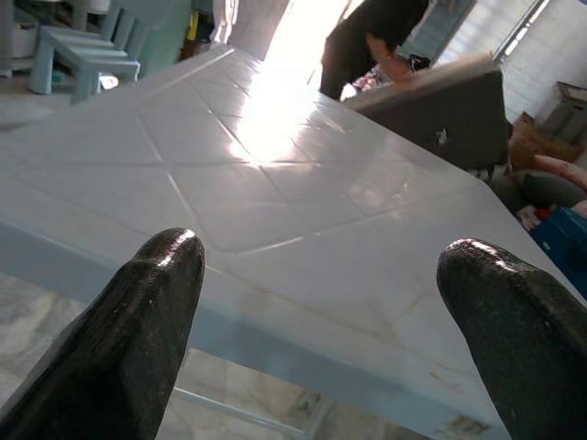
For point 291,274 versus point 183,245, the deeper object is point 291,274.
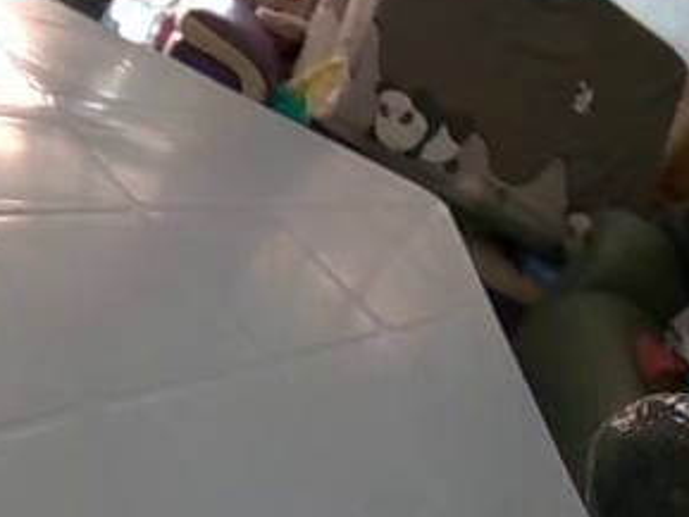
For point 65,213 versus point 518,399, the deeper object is point 518,399.
